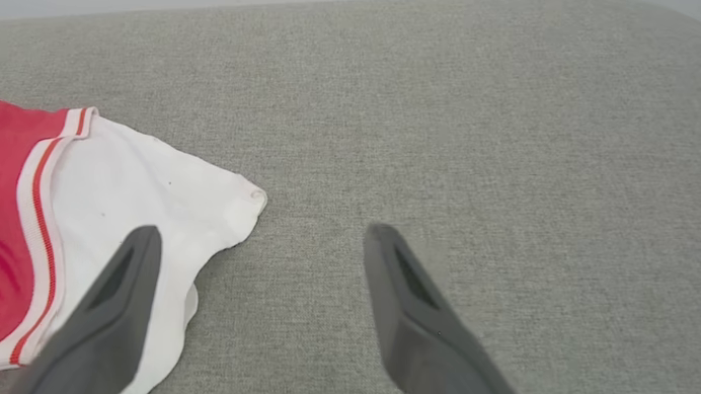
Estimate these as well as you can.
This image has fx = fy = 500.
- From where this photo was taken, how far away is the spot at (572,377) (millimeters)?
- 217 millimeters
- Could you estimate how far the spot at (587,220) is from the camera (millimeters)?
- 267 millimeters
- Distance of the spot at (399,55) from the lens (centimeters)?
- 34.5 centimeters
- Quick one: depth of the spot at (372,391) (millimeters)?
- 204 millimeters
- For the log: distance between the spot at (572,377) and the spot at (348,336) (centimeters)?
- 8.8 centimeters
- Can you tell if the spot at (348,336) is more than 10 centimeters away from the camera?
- yes
